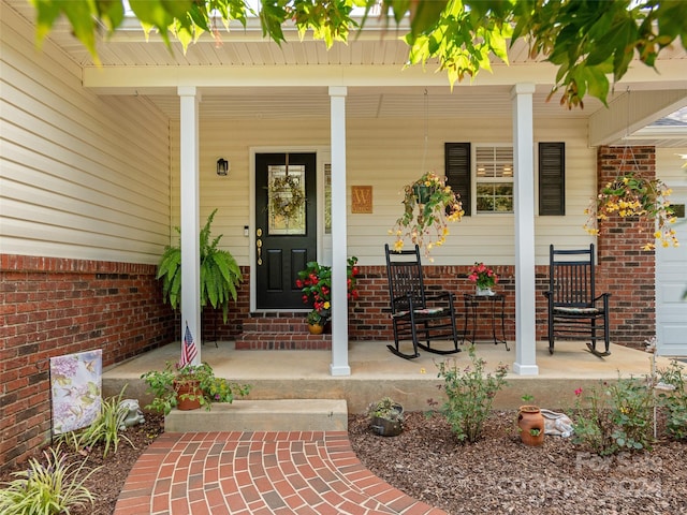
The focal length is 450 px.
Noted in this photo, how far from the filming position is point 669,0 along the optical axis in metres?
1.04

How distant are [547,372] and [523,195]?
1435 mm

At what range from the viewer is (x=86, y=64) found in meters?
3.56

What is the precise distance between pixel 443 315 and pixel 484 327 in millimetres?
1142

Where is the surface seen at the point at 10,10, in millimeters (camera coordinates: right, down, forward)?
(-2028, -1506, 2727)

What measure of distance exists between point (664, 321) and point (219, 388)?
17.0 feet

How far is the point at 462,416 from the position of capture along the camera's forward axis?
281cm

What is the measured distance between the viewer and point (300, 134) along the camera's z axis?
5.22 m

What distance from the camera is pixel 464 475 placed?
8.02ft

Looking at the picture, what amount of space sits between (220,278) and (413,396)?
2255 mm

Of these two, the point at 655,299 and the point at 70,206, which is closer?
the point at 70,206

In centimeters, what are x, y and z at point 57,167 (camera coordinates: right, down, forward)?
(-203, -64, 318)

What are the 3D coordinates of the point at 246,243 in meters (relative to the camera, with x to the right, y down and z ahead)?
(-1.13, -0.17, 5.20)

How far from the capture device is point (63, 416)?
3035mm

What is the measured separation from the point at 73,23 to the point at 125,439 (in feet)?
9.54

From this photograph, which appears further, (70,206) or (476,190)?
(476,190)

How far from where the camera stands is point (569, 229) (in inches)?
206

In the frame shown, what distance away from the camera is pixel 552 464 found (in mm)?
2557

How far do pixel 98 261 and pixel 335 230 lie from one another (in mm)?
1935

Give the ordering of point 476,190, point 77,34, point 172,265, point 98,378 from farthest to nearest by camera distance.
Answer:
point 476,190 → point 172,265 → point 98,378 → point 77,34

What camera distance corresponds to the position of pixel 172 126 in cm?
525

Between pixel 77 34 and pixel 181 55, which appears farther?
pixel 181 55

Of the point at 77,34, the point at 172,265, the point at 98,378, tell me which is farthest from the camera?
the point at 172,265
